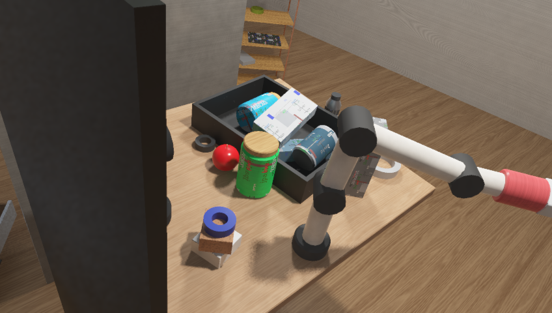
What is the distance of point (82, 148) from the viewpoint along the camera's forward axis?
422mm

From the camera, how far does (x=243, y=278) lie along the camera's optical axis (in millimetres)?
781

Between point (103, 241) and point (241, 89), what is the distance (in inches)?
31.02

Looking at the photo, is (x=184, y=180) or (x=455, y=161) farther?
(x=184, y=180)

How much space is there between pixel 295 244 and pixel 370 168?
27.1 centimetres

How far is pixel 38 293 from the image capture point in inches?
61.88

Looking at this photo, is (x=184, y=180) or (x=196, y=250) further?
(x=184, y=180)

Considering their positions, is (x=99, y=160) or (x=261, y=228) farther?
(x=261, y=228)

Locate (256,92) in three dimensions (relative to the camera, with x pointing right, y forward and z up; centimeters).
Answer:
(-6.2, 128.5, 20.5)

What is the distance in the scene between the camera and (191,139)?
108.4 cm

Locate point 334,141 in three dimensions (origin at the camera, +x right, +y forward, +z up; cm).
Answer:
(15.3, 103.3, 3.8)

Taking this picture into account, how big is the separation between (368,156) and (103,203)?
0.646 metres

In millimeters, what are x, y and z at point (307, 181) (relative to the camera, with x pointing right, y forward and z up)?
(73, 920, -58)

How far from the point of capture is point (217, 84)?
159.8 centimetres

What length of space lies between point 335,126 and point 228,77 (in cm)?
62.6

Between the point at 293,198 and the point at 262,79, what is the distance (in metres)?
0.465

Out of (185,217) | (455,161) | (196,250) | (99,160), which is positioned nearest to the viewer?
(99,160)

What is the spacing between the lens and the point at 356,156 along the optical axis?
66.3 centimetres

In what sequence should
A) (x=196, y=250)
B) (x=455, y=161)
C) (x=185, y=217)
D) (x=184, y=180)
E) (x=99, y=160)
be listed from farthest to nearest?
(x=184, y=180) > (x=185, y=217) > (x=196, y=250) > (x=455, y=161) > (x=99, y=160)

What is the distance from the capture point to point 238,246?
0.831 meters

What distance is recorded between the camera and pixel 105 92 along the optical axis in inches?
12.12

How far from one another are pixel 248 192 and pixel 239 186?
1.11 inches

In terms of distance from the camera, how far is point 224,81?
63.56 inches
